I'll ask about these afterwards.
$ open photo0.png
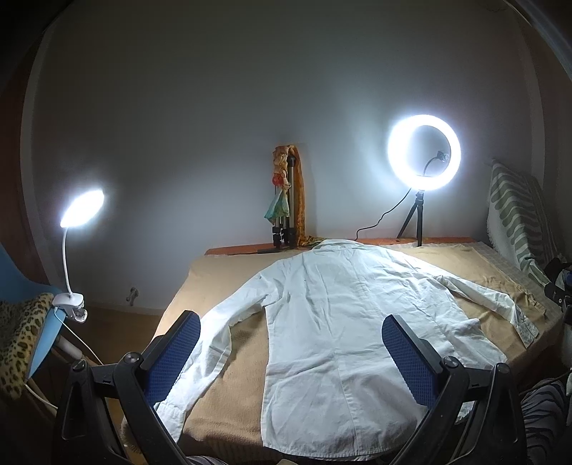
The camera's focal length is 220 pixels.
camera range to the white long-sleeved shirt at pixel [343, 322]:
15.8 inches
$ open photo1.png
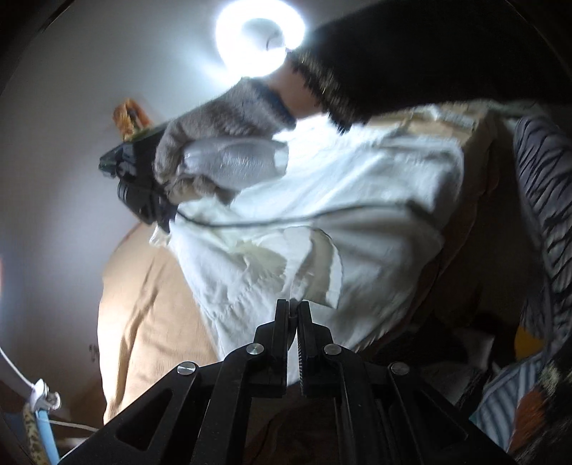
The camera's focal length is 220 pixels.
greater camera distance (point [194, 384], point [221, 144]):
point [221, 144]
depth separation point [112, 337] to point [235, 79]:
11.3 inches
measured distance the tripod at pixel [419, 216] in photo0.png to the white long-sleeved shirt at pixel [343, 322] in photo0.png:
21.4 inches
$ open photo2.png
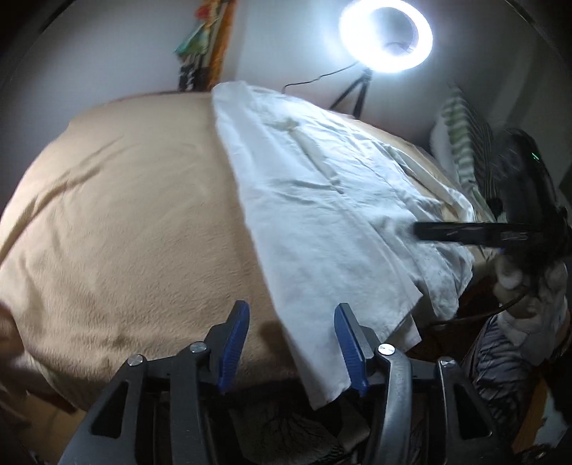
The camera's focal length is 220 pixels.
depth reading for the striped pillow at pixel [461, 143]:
25.3 inches
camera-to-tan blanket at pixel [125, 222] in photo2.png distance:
5.9 inches
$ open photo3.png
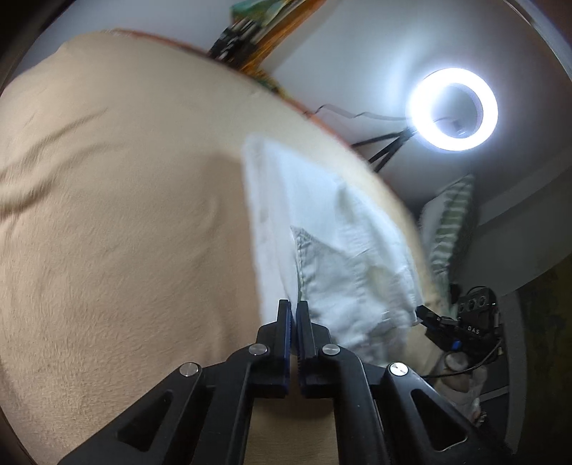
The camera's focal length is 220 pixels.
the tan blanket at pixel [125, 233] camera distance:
4.2 inches
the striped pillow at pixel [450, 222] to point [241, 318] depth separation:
25.2 inches
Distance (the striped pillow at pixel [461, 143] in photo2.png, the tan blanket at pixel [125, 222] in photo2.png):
42.6 inches
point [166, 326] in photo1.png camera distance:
9.3 inches
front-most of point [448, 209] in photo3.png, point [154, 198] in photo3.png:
point [154, 198] in photo3.png
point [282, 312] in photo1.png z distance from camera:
4.1 inches
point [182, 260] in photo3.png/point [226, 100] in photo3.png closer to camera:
point [182, 260] in photo3.png
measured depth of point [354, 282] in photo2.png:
6.1 inches
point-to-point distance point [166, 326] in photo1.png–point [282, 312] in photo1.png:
8.5 inches
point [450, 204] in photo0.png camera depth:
29.1 inches
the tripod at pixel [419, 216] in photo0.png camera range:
27.7 inches
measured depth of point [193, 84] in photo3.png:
8.3 inches
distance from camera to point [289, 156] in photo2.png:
9.9 inches
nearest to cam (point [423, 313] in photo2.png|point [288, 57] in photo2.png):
point [423, 313] in photo2.png
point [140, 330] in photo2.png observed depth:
4.2 inches
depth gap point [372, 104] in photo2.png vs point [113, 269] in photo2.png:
20.9 inches
